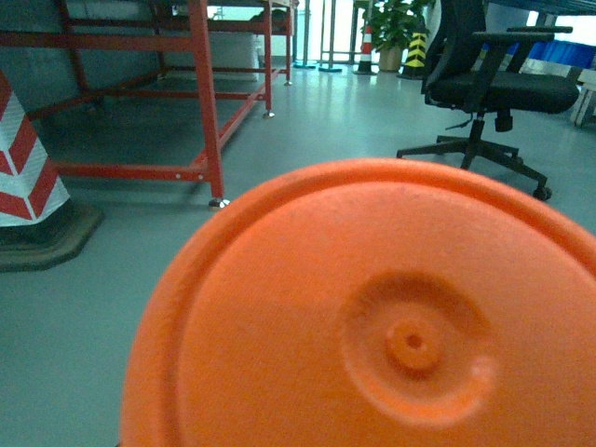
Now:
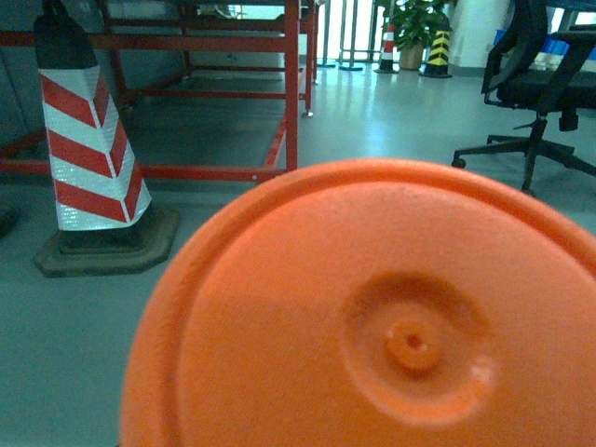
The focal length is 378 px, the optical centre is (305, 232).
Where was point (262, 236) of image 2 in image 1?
moved
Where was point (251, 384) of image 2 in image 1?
moved
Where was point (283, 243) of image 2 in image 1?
moved
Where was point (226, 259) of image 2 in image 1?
moved
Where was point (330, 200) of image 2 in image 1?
moved
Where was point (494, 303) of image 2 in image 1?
moved
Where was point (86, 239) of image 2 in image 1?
out of view
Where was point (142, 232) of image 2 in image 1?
[54, 229]
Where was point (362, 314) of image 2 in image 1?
moved
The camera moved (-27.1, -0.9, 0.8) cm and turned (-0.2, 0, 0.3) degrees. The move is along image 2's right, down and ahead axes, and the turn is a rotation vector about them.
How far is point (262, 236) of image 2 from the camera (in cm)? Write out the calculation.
Match in image 1: it moved, so can't triangulate
Depth by eye ≈ 8.4 cm
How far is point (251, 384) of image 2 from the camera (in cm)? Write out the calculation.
Match in image 1: it moved, so can't triangulate
Depth by eye ≈ 7.1 cm
